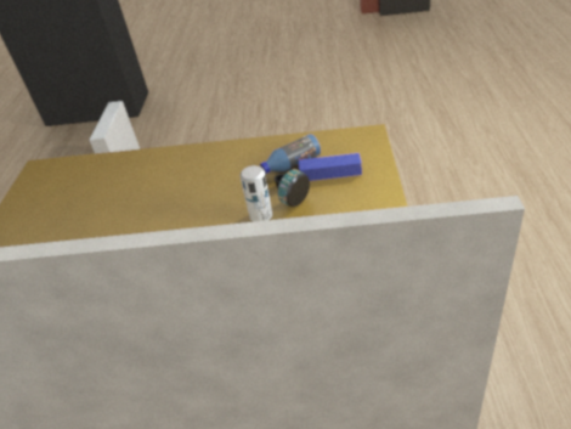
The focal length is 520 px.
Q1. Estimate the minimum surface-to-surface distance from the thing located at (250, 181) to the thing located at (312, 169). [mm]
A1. 123 millimetres

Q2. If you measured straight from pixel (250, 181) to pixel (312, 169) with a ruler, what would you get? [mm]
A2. 214 millimetres

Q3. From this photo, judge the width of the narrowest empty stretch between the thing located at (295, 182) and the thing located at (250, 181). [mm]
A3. 22 millimetres

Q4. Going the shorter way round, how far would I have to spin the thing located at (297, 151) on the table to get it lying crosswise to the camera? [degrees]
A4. 32°

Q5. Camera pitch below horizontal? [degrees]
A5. 42°

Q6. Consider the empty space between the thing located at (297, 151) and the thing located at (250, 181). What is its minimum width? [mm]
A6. 106 millimetres

